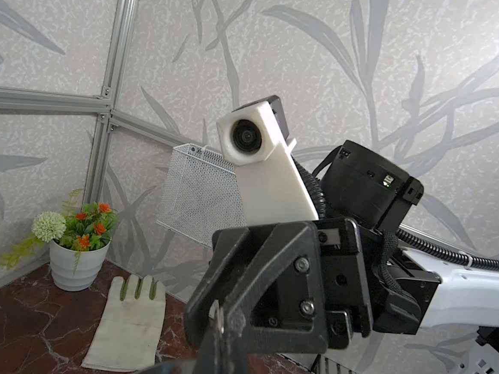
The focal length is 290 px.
**Question:** Measuring sideways from the flower pot near (75,266), which edge of the frame, left or right, could a ruler reach only in the longest distance?
**Answer:** right

**Question:** To drag the flower pot near (75,266) toward the middle of the image, which side of it do you hold, right or left?
**Answer:** right

